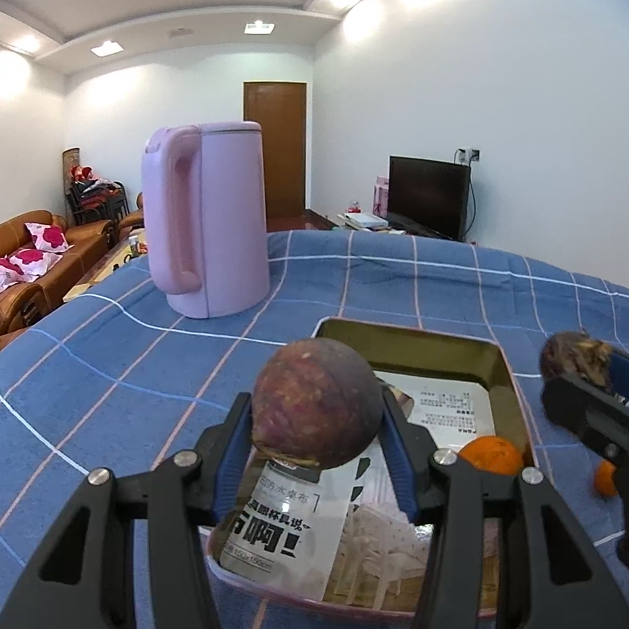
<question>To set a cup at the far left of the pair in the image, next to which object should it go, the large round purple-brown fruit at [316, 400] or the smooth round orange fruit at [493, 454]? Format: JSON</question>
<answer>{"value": "the large round purple-brown fruit"}</answer>
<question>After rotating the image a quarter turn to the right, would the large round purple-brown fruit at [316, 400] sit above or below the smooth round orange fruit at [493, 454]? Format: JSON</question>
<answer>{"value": "above"}</answer>
